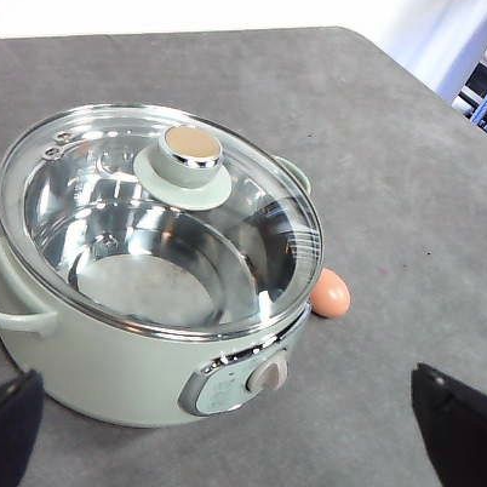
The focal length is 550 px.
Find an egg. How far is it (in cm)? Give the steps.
Position in the image: (331, 298)
Edge pixels: (322, 315), (340, 278)
Span in pixels = √((340 - 322)² + (315 - 278)²) = 41 px
Real span ≈ 4.2 cm
Distance from the camera = focal length · real span / span in pixels = 550 · 4.2 / 41 = 56.3 cm
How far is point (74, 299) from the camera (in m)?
0.325
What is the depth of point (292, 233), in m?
0.448
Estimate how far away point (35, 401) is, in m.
0.125
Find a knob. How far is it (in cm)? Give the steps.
Position in the image: (269, 376)
Edge pixels: (251, 391), (286, 362)
Span in pixels = √((286 - 251)² + (391 - 362)²) = 45 px
Real span ≈ 3.1 cm
Distance from the camera = focal length · real span / span in pixels = 550 · 3.1 / 45 = 37.9 cm
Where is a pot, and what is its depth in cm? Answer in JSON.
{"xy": [153, 255], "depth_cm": 52.5}
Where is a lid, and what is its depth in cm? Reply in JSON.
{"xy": [150, 216], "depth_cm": 50.1}
